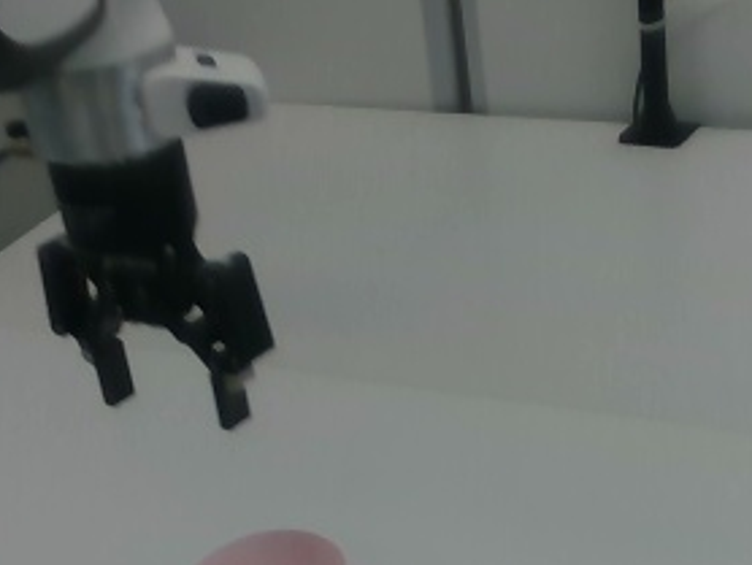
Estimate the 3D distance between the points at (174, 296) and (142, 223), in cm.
4.9
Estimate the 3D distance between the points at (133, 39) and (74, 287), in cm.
18.3
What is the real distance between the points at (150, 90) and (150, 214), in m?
0.069
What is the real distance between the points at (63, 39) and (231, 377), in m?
0.220
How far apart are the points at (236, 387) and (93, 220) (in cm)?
12.4
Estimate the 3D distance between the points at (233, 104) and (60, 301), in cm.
17.9
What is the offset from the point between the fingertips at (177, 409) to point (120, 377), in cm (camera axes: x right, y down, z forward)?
-3.7, -2.0, 1.8
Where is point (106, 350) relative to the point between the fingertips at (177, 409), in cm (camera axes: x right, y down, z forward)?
-4.3, -3.6, 0.4
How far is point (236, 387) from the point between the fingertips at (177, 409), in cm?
6.2
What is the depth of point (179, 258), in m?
0.907
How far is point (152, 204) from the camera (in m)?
0.887
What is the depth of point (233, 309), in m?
0.901
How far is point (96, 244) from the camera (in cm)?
89.5
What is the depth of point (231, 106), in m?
0.874
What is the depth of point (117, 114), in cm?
85.3
